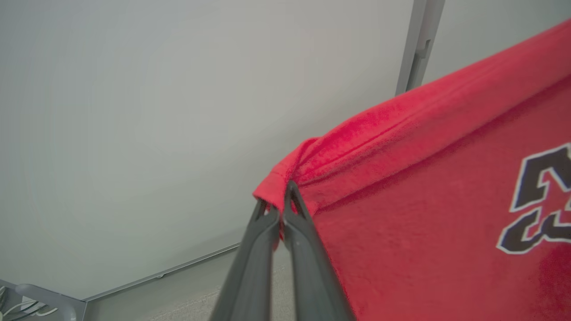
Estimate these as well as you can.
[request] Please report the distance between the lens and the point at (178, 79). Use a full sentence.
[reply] The depth of the point at (178, 79) is 287 mm.
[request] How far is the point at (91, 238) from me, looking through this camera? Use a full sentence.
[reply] The camera sees the point at (91, 238) at a depth of 418 mm.
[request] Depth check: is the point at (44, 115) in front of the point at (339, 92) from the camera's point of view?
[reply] yes
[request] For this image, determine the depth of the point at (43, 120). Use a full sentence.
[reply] The camera sees the point at (43, 120) at a depth of 264 mm.
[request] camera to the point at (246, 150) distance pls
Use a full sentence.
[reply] The picture puts the point at (246, 150) at a depth of 394 mm.
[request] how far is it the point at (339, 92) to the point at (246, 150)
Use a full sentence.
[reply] distance from the point at (339, 92) to the point at (246, 150) is roughly 190 mm
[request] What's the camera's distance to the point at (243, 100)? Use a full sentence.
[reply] The range from the camera to the point at (243, 100) is 333 mm.
